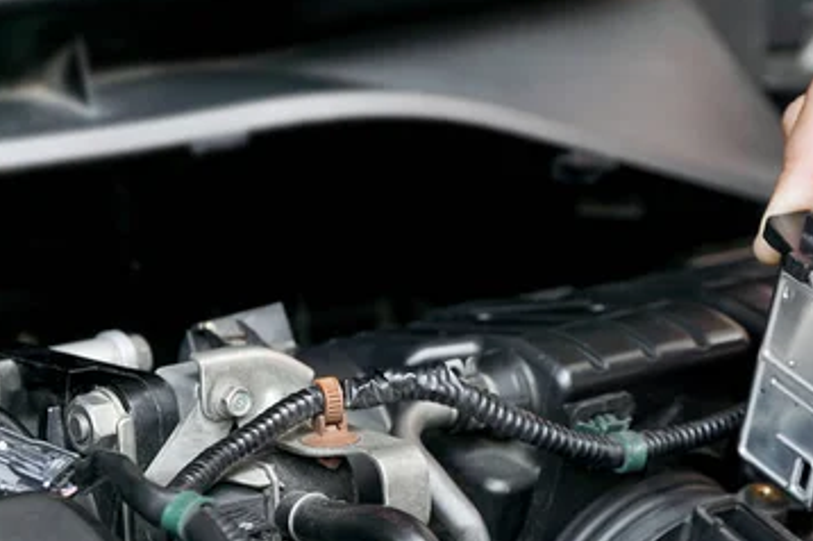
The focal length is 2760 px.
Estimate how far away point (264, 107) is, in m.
1.002
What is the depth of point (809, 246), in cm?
95.2
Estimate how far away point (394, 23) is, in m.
1.050
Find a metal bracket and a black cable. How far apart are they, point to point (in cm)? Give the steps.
Metal bracket: at (228, 403), depth ≈ 90.8 cm
Black cable: at (462, 403), depth ≈ 93.5 cm
Gap in the image plane ≈ 7.5 cm
Depth gap = 93.5 - 90.8 = 2.7 cm
Straight-line distance = sqrt(gap in the image plane^2 + depth gap^2) = sqrt(7.5^2 + 2.7^2) = 8.0 cm
